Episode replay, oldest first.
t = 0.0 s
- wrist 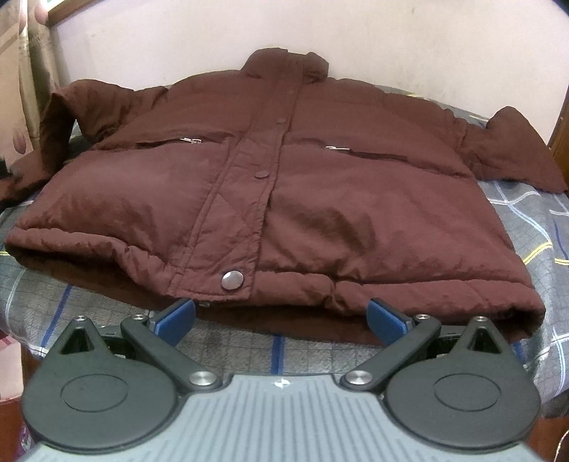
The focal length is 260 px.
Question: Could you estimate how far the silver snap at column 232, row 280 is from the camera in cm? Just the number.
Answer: 17.0

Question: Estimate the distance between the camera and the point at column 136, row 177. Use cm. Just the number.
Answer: 22.6

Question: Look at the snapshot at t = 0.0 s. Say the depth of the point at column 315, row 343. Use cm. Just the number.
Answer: 17.9

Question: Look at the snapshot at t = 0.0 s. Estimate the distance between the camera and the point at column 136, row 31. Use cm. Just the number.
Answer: 44.6

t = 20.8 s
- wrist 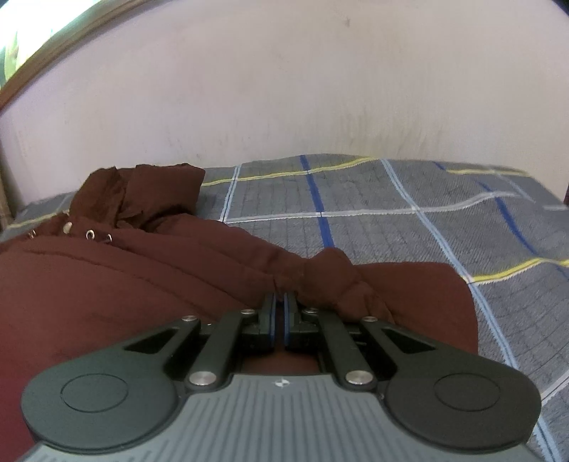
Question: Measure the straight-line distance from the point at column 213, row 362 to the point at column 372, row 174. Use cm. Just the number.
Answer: 33.0

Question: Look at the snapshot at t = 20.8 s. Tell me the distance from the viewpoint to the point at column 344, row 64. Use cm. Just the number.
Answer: 36.4

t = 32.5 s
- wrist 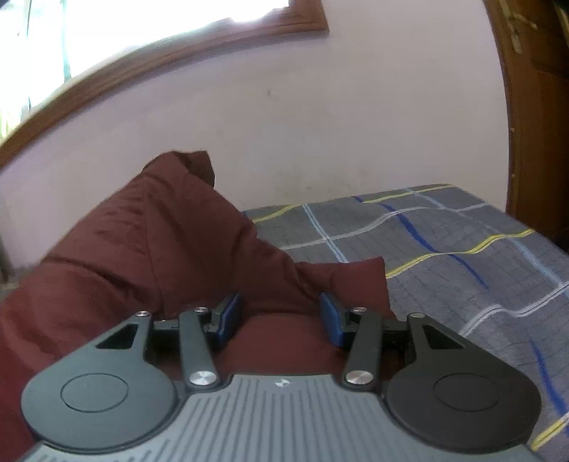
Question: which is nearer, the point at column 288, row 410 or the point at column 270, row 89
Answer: point at column 288, row 410

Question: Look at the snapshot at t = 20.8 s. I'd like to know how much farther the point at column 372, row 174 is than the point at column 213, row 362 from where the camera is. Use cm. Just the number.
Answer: 27.7

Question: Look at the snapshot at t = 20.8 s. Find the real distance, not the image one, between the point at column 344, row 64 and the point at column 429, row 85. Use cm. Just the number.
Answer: 15.9

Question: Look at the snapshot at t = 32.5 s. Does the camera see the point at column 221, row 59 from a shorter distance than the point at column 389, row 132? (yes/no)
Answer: Yes.

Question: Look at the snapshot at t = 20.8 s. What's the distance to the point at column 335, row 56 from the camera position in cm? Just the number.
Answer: 35.7

